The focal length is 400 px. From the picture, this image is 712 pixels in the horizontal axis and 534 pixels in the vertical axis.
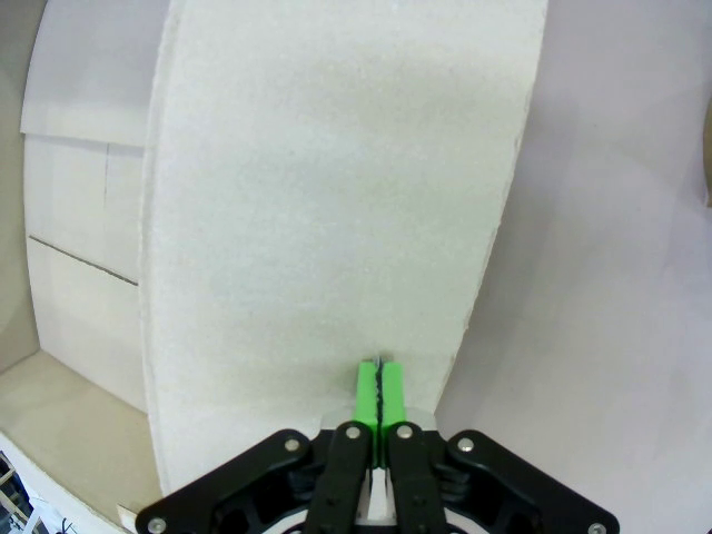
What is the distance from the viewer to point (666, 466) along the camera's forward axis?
0.207m

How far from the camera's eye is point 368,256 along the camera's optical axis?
0.124 m

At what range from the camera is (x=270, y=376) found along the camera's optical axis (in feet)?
0.449

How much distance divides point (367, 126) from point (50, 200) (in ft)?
0.957

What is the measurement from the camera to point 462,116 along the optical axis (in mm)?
110

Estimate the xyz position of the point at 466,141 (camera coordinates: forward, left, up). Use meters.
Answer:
(0.113, -0.033, 0.041)

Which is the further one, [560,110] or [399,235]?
[560,110]

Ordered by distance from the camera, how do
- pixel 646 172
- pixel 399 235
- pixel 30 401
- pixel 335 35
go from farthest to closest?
pixel 30 401, pixel 646 172, pixel 399 235, pixel 335 35

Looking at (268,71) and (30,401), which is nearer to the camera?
(268,71)

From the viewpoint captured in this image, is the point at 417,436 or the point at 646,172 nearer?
the point at 417,436

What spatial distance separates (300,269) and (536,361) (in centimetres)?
15.5

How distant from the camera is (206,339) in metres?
0.128

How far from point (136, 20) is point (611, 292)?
333 mm

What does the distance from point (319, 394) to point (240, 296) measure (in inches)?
1.88

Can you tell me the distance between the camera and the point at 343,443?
9.5 centimetres

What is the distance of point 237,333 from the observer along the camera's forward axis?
5.07 inches

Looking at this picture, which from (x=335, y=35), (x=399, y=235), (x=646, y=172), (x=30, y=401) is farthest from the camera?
(x=30, y=401)

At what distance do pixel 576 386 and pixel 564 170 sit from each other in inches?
4.96

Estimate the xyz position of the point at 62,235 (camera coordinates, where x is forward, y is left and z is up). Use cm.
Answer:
(25.8, 23.8, 3.3)

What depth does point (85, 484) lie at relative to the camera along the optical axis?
0.697 ft

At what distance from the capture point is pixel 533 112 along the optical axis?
170mm

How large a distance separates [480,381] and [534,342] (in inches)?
1.54

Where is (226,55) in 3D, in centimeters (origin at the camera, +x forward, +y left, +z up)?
(9.5, 3.7, 6.2)
